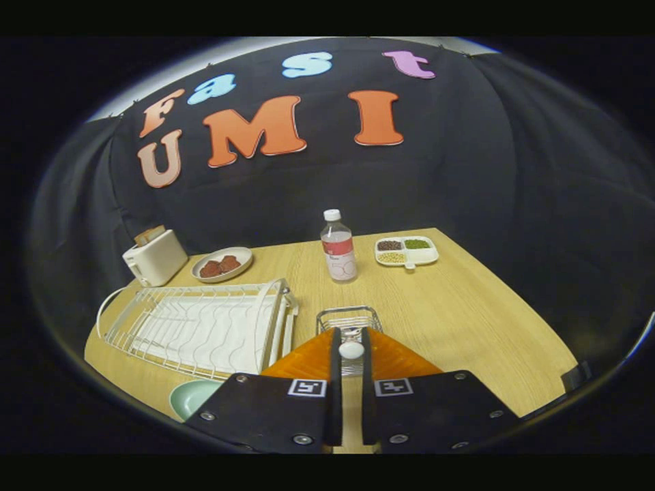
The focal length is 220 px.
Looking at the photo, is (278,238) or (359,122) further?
(278,238)

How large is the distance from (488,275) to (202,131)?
94.0 centimetres

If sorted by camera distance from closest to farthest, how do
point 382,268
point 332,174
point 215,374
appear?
point 215,374
point 382,268
point 332,174

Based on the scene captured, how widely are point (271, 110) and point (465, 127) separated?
62.7cm

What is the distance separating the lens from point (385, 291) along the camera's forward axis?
437 mm

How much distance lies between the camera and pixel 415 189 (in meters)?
0.659

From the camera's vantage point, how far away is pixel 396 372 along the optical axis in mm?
82

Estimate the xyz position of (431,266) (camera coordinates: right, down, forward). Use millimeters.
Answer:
(241, 56, 479)

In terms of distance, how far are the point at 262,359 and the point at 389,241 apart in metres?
0.493

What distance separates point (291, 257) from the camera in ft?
2.022

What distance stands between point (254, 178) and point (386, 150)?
1.348 feet

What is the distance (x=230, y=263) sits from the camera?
592 mm

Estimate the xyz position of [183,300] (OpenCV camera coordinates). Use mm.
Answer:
(-356, 148, 450)

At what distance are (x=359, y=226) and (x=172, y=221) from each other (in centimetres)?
68.7

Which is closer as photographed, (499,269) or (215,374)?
(215,374)

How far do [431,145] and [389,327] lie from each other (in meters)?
0.626

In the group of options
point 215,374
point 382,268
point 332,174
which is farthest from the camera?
point 332,174

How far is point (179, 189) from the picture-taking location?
0.642 metres

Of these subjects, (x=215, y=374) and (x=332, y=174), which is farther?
(x=332, y=174)

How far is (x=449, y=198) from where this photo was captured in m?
0.662

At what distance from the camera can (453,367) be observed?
9.47 inches

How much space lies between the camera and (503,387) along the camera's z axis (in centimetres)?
17.1

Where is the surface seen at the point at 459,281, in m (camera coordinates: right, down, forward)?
(0.282, 0.088, 0.415)
